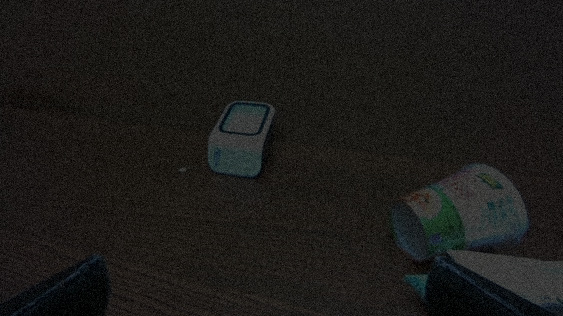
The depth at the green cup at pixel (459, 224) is 33.7 cm.
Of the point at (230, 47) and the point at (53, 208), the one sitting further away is the point at (230, 47).
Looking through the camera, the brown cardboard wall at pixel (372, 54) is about 55.6 cm away.
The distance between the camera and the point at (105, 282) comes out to 9.4 cm.
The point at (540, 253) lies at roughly 38.7 cm from the camera.
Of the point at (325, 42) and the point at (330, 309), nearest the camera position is the point at (330, 309).
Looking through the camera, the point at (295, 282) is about 33.3 cm away.
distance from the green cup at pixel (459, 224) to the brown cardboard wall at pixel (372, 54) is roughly 32.5 cm
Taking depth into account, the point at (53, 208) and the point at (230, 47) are 39.6 cm apart.
